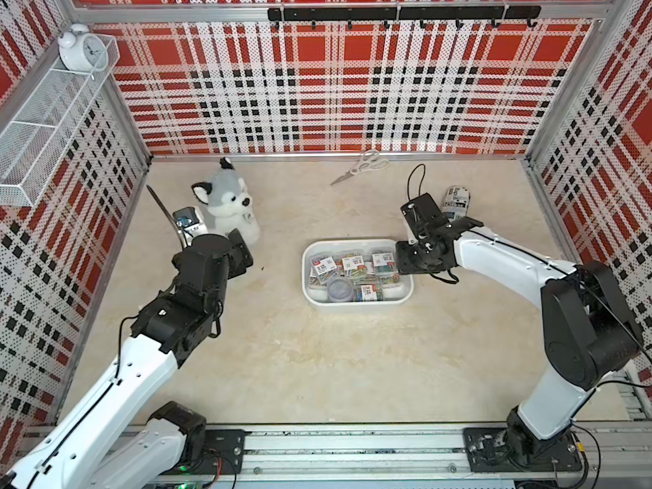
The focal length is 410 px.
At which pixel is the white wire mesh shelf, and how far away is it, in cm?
(18, 171), 69.5 cm
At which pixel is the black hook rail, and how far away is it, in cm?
(384, 14), 90.4 cm
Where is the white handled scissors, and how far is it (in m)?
(370, 159), 1.226 m
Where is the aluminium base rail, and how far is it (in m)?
(357, 470), 0.741 m
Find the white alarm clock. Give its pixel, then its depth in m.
(79, 50), 0.811 m
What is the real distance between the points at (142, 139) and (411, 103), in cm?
79.5
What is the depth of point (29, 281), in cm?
79.5
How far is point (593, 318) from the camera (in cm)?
50.6
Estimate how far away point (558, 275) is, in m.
0.508
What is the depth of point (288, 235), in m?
1.056
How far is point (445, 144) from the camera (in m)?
1.273
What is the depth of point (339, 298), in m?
0.900
